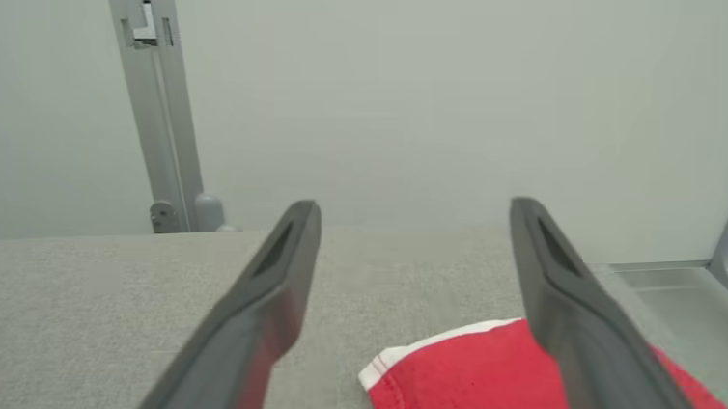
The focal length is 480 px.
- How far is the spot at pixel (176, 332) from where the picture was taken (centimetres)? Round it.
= 31
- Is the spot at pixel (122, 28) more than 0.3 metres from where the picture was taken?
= yes
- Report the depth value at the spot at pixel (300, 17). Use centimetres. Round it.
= 56
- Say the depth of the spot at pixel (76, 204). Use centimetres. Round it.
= 67
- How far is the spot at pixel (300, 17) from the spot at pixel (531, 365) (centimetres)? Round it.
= 47
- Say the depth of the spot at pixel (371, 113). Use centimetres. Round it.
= 62
